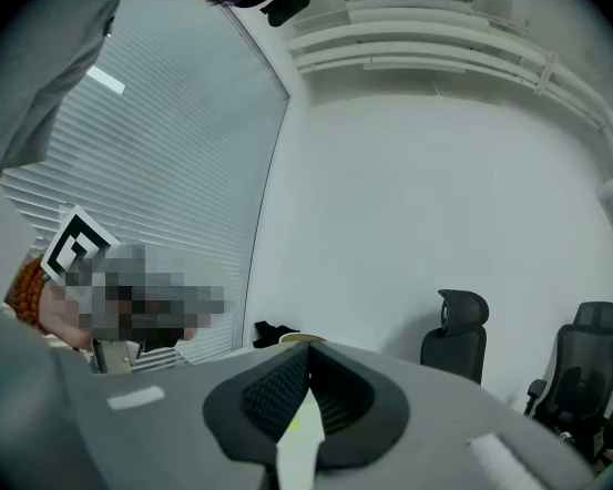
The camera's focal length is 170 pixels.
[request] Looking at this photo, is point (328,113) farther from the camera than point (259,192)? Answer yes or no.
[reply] Yes
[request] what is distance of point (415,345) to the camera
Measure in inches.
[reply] 26.9 inches
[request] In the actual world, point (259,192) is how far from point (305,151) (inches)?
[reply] 23.6 inches
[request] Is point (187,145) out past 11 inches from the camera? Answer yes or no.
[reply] Yes
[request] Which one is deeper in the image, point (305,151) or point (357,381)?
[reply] Point (305,151)
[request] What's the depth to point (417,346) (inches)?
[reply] 26.7 inches
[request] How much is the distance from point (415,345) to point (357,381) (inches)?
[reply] 37.2 inches
